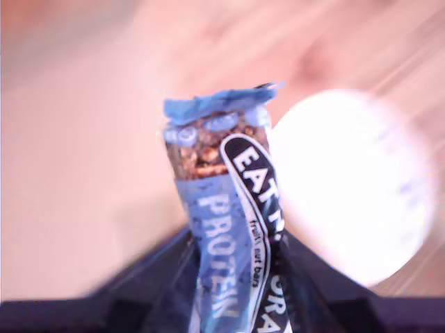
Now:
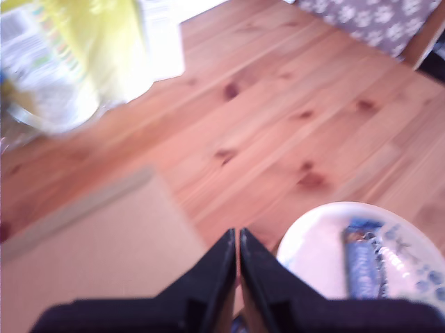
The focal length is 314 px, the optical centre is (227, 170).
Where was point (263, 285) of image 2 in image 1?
on the gripper
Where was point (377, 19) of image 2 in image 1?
out of view
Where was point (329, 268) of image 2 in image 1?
[330, 146]
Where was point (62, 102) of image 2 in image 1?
out of view
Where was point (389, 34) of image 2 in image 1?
out of view
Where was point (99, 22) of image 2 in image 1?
out of view
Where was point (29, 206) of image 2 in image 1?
out of view
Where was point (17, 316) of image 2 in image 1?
out of view
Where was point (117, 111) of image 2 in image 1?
out of view
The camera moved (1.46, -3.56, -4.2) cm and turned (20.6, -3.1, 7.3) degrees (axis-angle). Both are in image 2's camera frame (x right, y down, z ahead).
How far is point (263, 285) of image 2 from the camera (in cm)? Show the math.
In image 1: it moves with the camera, so can't triangulate
Depth ≈ 8.5 cm
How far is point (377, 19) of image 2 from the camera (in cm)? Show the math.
In image 1: out of view, so can't triangulate
Depth ≈ 67.3 cm
